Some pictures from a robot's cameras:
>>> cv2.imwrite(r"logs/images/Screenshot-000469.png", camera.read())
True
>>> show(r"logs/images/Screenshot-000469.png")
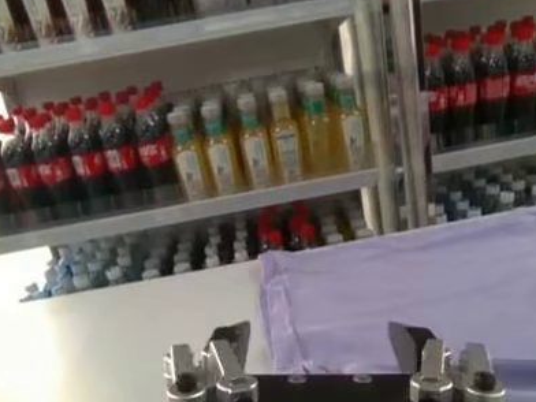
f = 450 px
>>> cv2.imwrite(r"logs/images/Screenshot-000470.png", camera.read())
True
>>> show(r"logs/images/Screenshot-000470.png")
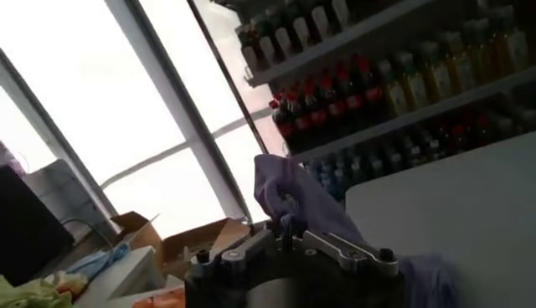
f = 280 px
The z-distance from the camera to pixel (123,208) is 246.5 cm.
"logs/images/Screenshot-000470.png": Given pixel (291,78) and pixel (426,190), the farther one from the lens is pixel (291,78).
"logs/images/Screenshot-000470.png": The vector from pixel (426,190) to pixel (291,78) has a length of 103.4 cm.
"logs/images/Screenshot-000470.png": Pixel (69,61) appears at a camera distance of 196.0 cm.
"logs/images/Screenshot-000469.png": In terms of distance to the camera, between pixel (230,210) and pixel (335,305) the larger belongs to pixel (230,210).
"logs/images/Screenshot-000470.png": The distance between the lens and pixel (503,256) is 31.4 cm.
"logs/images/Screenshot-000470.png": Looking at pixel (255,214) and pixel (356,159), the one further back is pixel (255,214).
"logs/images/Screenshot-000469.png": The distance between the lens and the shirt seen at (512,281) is 35.3 cm.
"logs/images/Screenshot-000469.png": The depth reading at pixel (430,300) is 35.0 cm.
